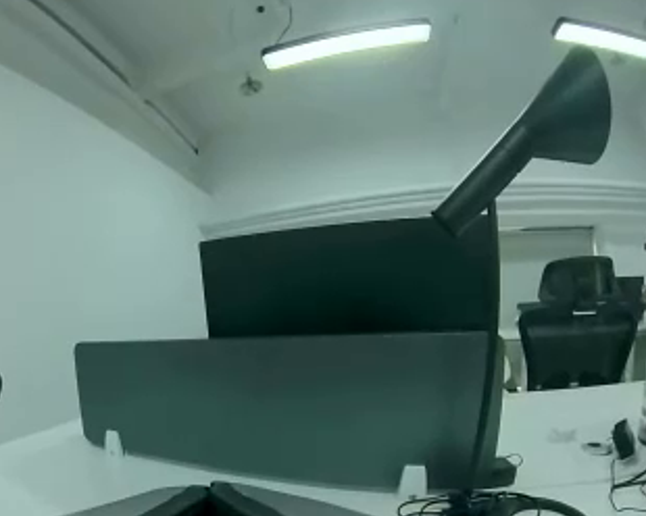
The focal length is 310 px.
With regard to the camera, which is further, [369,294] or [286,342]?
[369,294]

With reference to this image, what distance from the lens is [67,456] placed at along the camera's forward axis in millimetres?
417

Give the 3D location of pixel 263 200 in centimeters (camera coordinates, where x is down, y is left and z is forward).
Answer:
(-65.3, 63.8, 355.1)

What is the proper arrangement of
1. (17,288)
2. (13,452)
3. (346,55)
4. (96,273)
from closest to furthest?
(13,452) < (17,288) < (96,273) < (346,55)

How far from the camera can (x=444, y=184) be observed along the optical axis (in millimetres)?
3143

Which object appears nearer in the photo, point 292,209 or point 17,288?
point 17,288

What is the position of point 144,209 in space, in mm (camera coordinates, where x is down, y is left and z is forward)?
(-454, 1397, 2300)

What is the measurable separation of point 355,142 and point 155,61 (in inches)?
83.72

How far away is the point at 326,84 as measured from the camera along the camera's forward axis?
3332 mm

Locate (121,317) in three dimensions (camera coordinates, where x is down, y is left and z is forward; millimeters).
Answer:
(360, 1318, 1772)

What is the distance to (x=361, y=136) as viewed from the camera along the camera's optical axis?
3467 mm

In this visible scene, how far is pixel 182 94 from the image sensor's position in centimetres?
307.5

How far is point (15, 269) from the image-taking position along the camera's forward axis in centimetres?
104.5

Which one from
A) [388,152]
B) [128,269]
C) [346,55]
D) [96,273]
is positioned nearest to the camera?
[96,273]

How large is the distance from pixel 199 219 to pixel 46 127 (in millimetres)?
1963

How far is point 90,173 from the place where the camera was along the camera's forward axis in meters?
1.737

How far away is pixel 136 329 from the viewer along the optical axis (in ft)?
6.204

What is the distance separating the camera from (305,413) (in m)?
0.457

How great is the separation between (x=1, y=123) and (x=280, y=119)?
2.912 meters

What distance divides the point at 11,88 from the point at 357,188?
3000mm

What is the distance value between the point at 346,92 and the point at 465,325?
3466mm

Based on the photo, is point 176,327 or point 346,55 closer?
point 176,327

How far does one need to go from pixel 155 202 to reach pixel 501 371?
2.710 m
